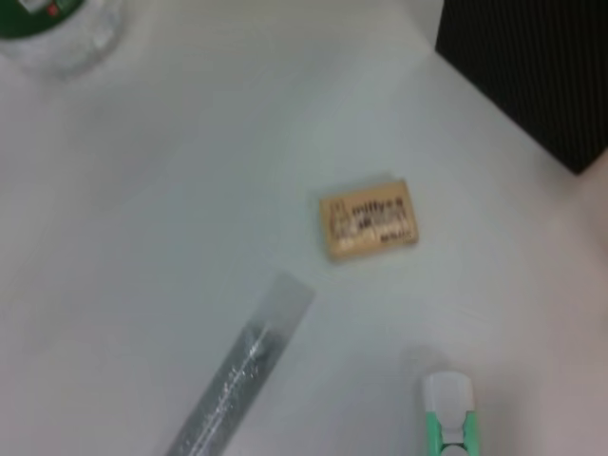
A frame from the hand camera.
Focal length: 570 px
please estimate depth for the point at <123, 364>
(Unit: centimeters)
Roughly 20.1 cm from the viewpoint.

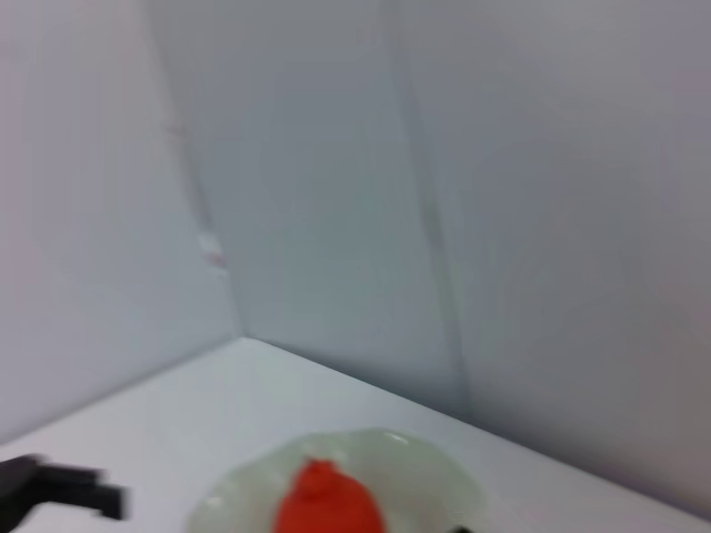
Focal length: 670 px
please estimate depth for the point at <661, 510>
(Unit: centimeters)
Roughly 50.2 cm from the viewpoint.

